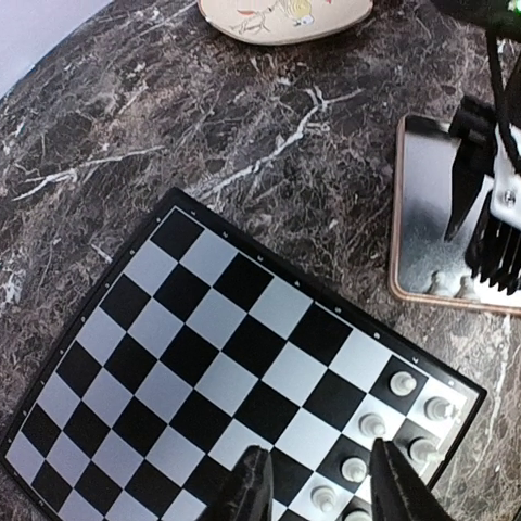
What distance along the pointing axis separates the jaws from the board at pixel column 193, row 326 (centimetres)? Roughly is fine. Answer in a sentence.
The approach-axis offset between the TCP and the board at pixel column 193, row 326 is 14 cm.

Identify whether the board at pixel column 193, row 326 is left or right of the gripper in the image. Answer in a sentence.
In the photo, the board at pixel column 193, row 326 is found to the left of the gripper.

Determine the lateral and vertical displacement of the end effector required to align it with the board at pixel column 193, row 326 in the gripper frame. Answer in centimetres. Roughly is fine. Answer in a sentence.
To center the board at pixel column 193, row 326 on the tool axis, the gripper moves 8 cm left and 5 cm down.

